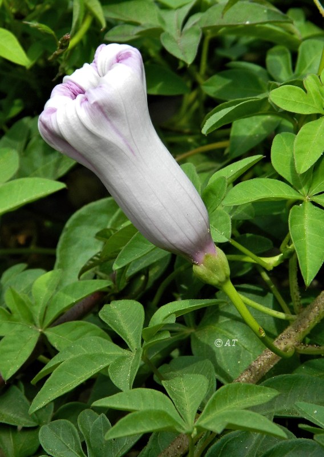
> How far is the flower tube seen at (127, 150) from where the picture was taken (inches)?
7.4 inches
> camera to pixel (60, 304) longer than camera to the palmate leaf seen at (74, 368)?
Yes
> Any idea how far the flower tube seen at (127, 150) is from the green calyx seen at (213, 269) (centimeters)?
3.6 centimeters
